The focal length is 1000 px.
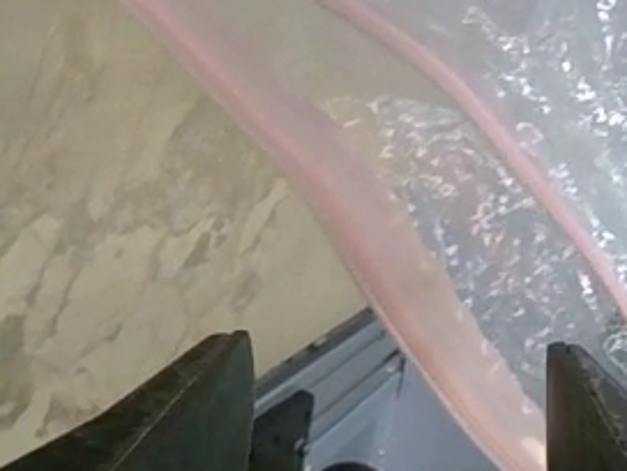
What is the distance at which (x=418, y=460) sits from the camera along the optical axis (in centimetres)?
83.5

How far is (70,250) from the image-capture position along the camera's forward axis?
15.43 inches

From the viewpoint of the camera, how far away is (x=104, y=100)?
0.384 m

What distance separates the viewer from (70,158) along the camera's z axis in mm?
375

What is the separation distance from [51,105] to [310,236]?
0.257 meters

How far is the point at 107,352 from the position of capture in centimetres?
43.5

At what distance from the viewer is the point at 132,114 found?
40.0cm

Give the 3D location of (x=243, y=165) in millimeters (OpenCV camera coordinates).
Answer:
(-33, -35, 498)

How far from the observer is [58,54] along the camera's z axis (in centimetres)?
35.2

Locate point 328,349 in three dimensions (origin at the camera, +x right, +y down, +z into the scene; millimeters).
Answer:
(12, 75, 668)

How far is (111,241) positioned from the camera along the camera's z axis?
0.416 m

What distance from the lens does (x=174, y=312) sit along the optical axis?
1.565 feet

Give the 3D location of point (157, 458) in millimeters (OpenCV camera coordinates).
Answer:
(-14, 21, 99)
